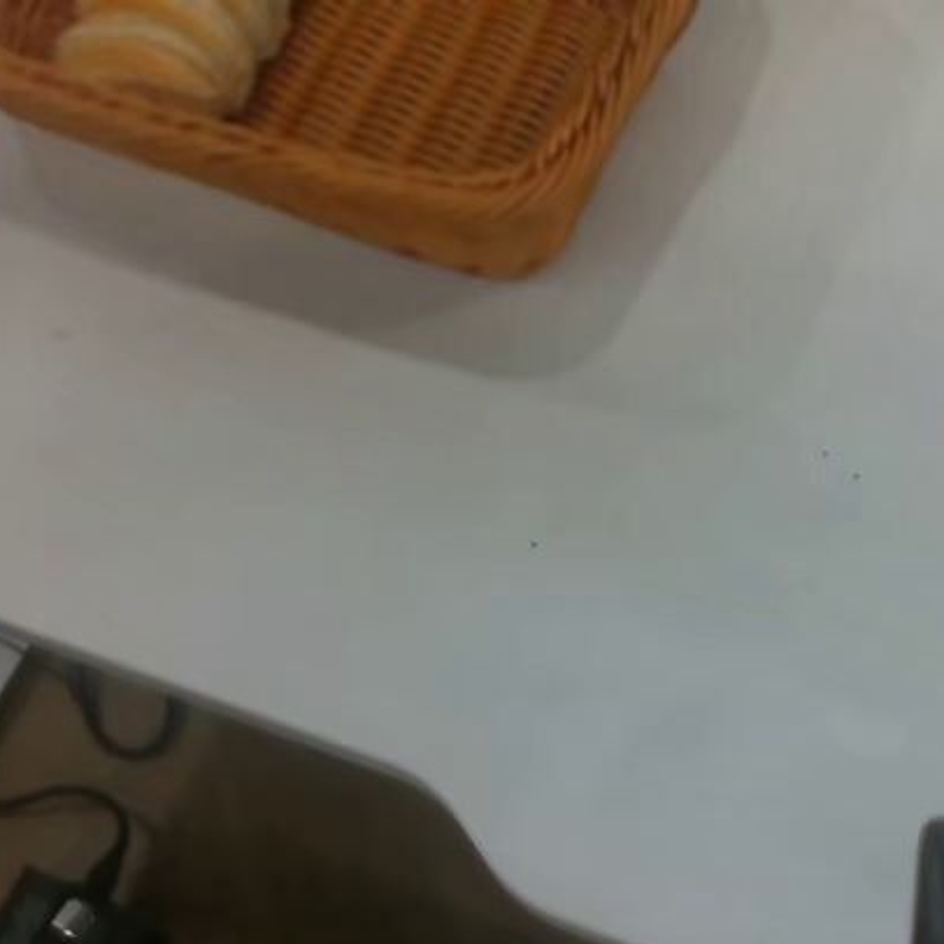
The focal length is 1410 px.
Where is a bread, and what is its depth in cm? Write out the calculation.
Pixel: (166, 43)
Endpoints: (54, 58), (270, 58)
Apparent span = 270 − 54 = 216 px
Real span ≈ 7.3 cm
Distance = focal length × real span / apparent span = 1410 × 7.3 / 216 = 47.7 cm
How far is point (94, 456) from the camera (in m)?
0.476
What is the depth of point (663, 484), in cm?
46.7
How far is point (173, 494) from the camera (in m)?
0.470
